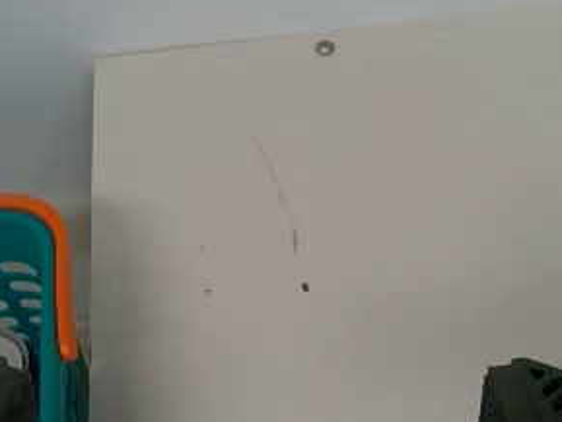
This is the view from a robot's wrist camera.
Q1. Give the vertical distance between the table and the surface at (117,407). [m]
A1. 0.000

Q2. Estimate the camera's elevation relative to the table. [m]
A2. 0.382

